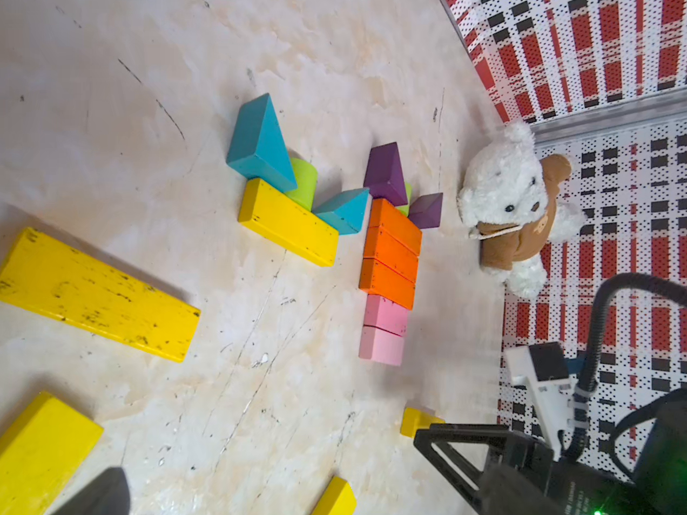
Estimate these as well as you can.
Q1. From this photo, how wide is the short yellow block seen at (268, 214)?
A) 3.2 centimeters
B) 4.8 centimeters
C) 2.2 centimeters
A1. A

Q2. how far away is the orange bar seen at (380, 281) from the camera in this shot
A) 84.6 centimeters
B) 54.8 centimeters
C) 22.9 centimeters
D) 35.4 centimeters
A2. D

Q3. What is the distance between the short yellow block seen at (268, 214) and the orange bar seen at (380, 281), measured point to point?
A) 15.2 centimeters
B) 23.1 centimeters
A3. A

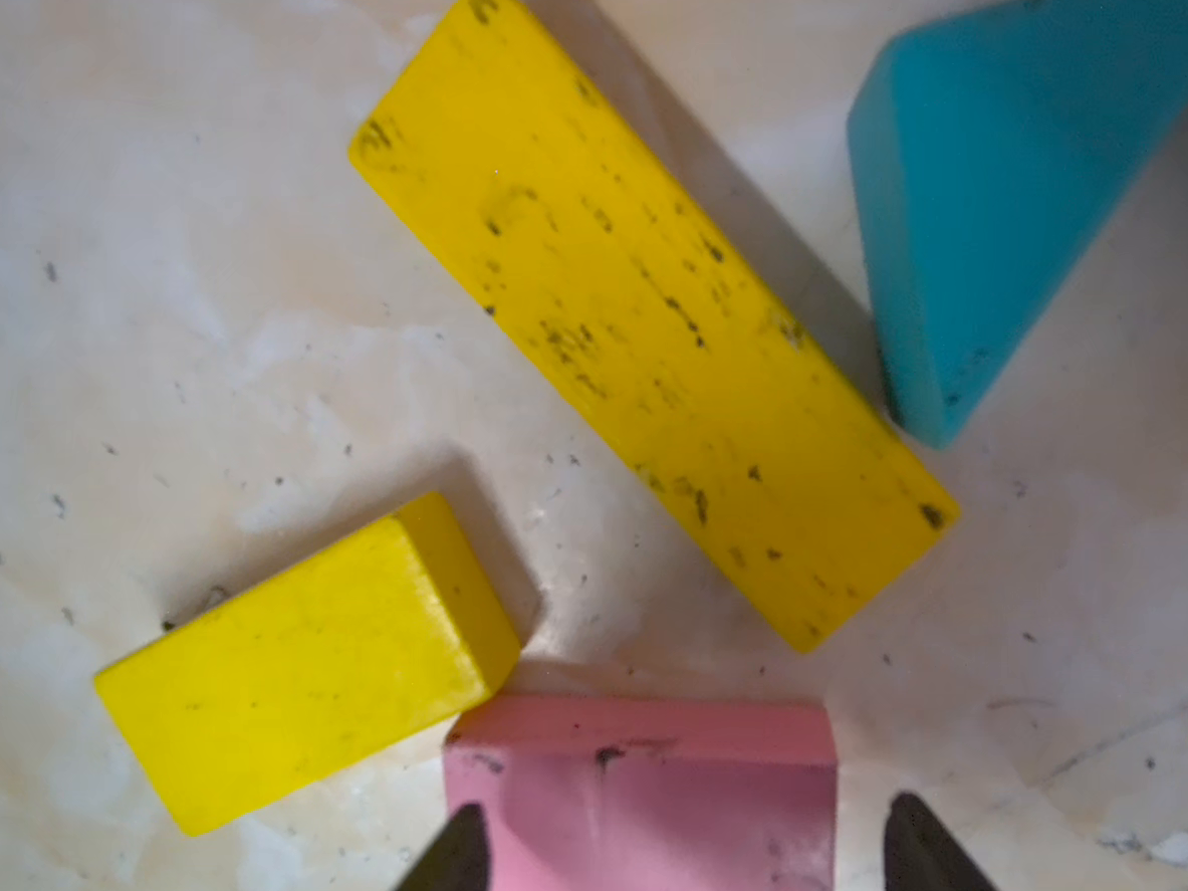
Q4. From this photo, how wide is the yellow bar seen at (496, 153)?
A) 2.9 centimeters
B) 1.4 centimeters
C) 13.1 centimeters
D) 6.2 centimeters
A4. A

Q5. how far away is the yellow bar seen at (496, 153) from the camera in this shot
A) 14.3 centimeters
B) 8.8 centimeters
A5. B

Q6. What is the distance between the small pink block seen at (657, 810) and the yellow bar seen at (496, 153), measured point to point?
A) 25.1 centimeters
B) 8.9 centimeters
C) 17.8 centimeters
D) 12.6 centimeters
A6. B

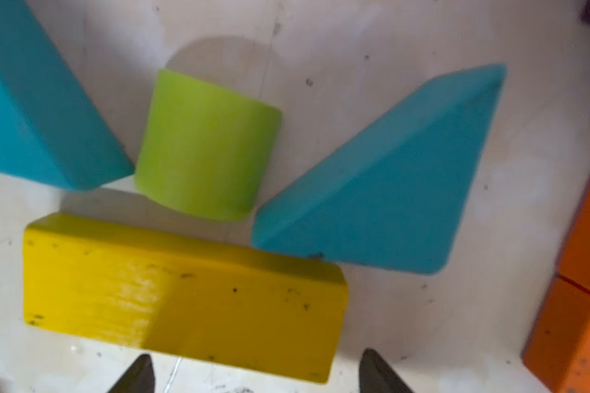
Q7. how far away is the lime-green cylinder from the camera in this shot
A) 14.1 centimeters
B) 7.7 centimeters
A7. B

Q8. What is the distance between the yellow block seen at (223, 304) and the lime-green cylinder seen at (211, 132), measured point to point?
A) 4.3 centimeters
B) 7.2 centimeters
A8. A

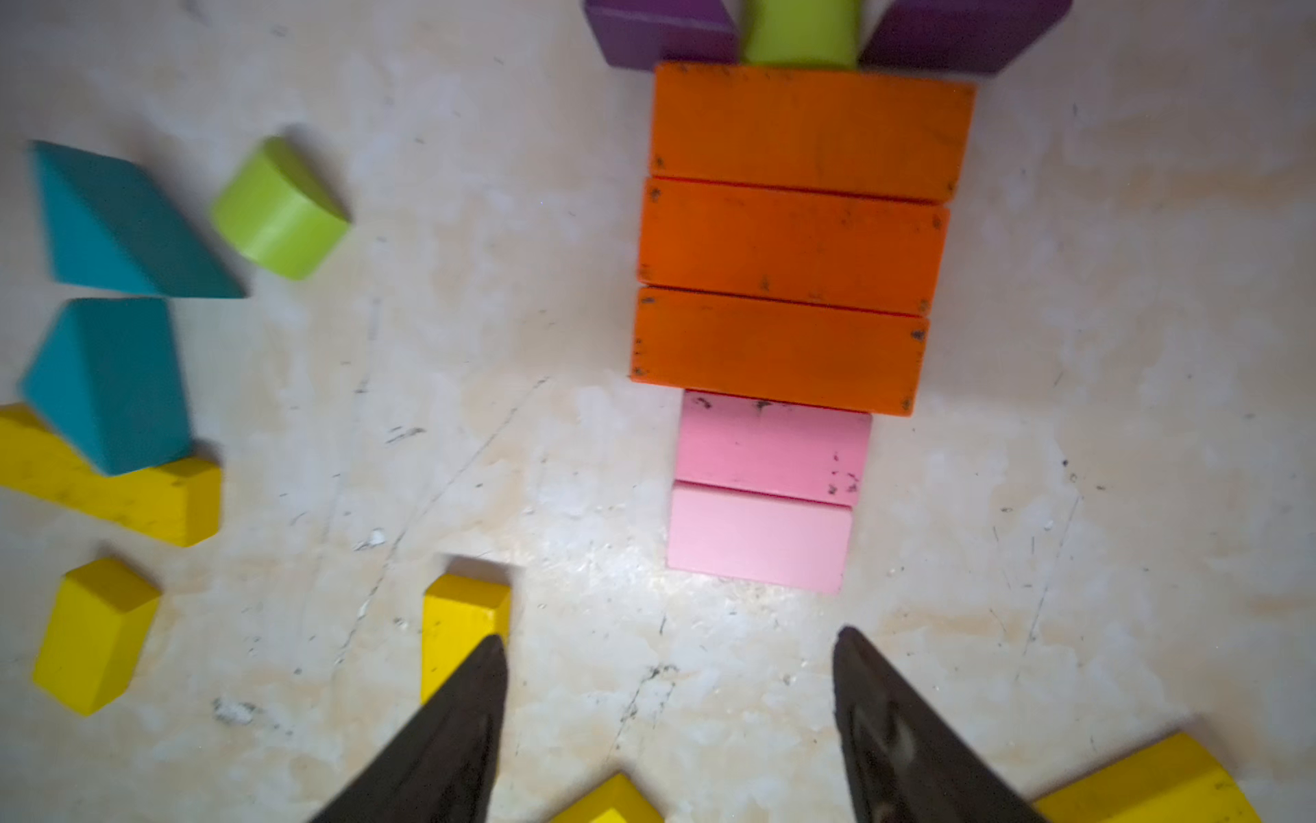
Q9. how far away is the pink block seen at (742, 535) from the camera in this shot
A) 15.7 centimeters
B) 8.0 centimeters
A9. A

